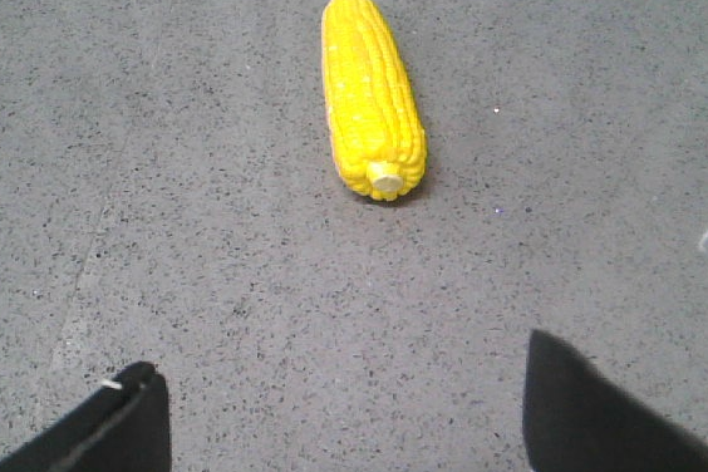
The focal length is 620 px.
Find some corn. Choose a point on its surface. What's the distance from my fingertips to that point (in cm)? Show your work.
Where the fingertips would meet: at (354, 402), depth ~ 11.7 cm
Corn: at (374, 124), depth ~ 31.8 cm
Forward = object depth - fingertip depth = 31.8 - 11.7 = 20.1 cm
Right of the fingertips ~ 1.6 cm
Down from the fingertips ~ -8.7 cm
Total distance = sqrt(forward**2 + right**2 + down**2) = sqrt(20.1**2 + 1.6**2 + (-8.7)**2) = 22.0 cm
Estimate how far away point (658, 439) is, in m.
0.081
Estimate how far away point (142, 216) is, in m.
0.339
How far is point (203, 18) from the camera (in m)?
0.441
